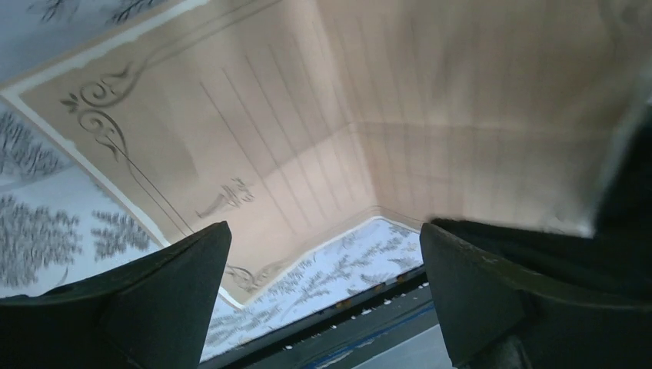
Compare the point at (46, 49) with the point at (307, 22): which one is closer to the camera?
[1] the point at (46, 49)
[2] the point at (307, 22)
[1]

Tell me the depth offset from the point at (160, 307) to the point at (311, 85).
[1] 0.09 m
[2] 0.18 m
[1]

What is the distance between the camera and the point at (272, 300)?
[1] 0.15 m
[2] 0.27 m
[2]

Under 0.43 m from the camera, the point at (372, 197)?
[1] Yes
[2] No
[1]

How far back from the lens is the point at (251, 255)?
[1] 0.45 m
[2] 0.23 m
[2]

